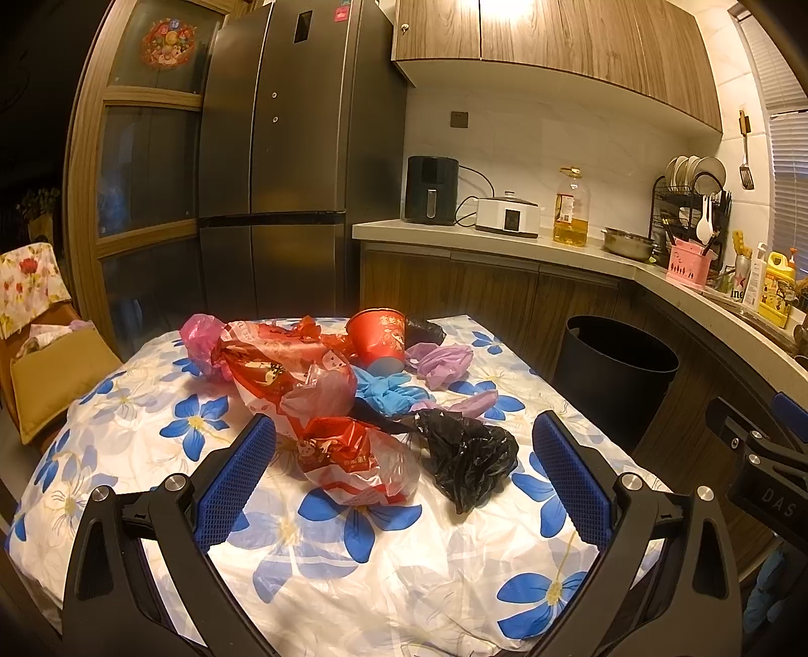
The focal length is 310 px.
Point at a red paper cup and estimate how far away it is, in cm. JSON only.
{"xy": [374, 329], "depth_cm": 41.0}
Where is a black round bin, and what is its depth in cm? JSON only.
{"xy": [615, 373], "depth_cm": 35.4}
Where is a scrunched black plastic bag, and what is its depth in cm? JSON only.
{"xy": [472, 455], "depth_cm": 23.0}
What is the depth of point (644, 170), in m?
1.048
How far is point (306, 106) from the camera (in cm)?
77.8
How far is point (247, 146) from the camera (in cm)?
88.0
